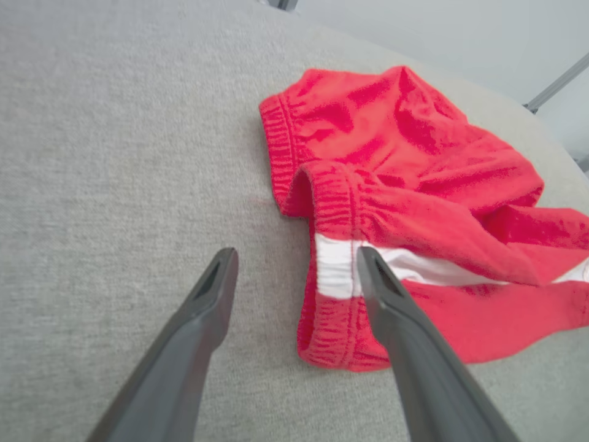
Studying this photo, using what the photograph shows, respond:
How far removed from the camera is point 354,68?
31.9 centimetres

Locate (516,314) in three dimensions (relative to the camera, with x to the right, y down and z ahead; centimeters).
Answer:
(16.3, 6.9, 20.8)

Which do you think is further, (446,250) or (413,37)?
(413,37)

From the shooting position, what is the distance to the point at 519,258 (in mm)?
159

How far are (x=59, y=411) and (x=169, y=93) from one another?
6.89 inches

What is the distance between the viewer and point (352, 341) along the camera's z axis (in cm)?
12.9

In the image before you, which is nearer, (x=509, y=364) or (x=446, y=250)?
(x=446, y=250)

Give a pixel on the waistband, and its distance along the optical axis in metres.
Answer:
[333,202], 0.138 metres

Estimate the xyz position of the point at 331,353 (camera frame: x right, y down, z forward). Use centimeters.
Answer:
(1.6, 5.9, 13.0)

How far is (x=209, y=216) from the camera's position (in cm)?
16.1

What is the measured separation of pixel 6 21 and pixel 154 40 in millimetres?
84

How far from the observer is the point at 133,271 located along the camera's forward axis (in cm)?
13.5

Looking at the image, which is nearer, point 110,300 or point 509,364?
point 110,300

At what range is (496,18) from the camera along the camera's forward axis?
752 millimetres

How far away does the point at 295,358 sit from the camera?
14.8 cm

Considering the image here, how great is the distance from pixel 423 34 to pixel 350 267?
854 mm

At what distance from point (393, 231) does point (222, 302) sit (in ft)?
0.293

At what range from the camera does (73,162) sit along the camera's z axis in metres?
0.148
